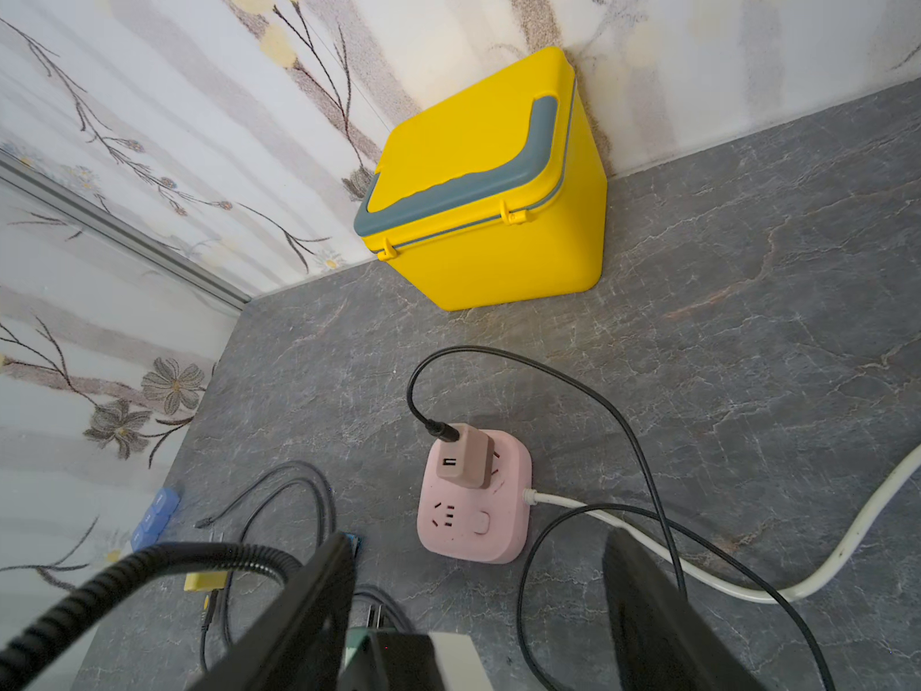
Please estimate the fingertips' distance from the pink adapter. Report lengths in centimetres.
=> ~24.2 centimeters.
